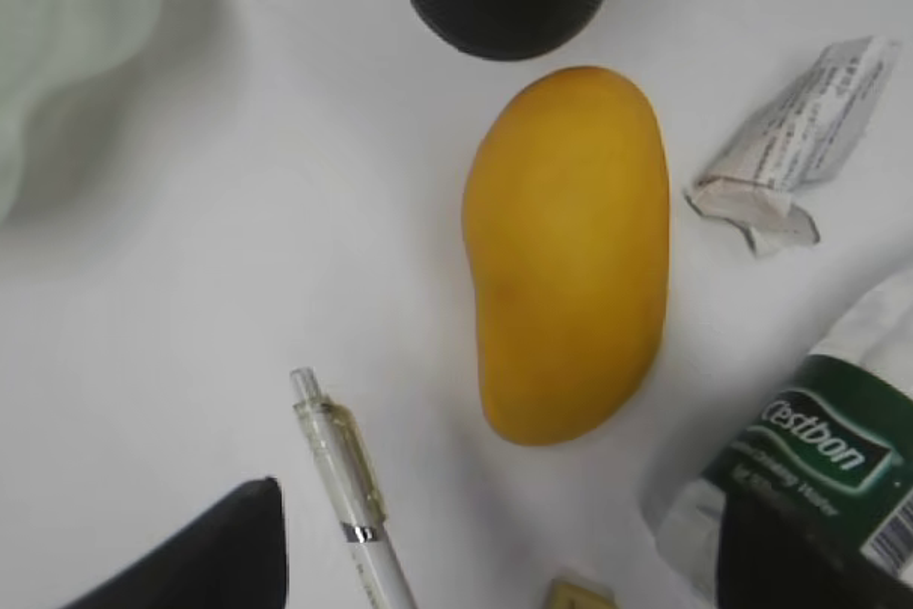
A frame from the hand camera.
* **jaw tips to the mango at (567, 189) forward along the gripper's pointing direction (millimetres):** 106
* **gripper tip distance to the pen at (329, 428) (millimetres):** 138
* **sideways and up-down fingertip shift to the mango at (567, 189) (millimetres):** right: 21 / up: 36
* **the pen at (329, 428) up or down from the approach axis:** down
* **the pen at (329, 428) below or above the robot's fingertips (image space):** above
